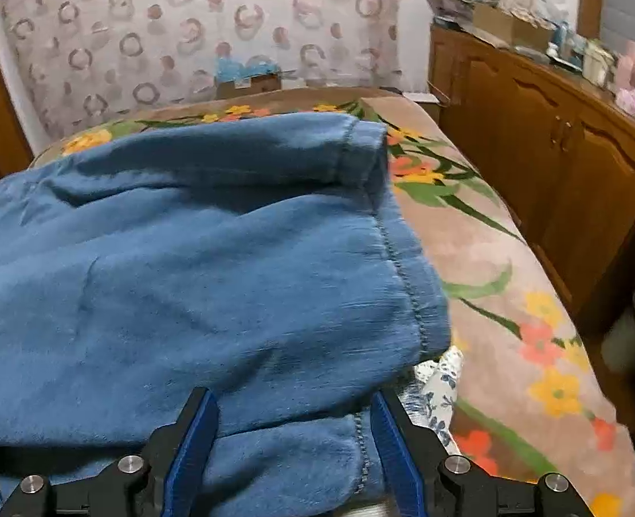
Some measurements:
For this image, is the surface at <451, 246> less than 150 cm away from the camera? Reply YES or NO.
YES
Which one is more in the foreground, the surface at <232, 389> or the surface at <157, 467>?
surface at <157, 467>
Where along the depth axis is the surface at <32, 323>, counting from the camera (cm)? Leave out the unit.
12
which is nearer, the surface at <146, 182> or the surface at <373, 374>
surface at <373, 374>
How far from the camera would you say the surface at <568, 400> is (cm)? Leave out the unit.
38
